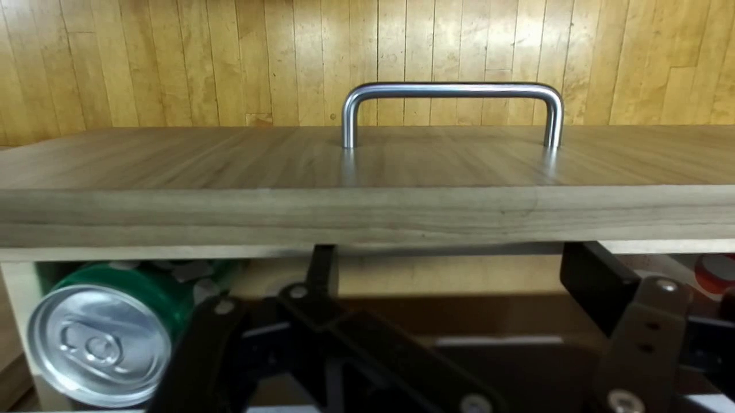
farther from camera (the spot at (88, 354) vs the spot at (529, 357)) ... spot at (88, 354)
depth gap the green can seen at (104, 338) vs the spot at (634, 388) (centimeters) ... 8.5
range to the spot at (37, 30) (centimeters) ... 85.4
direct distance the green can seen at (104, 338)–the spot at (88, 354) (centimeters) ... 1.0
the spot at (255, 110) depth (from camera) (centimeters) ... 91.3
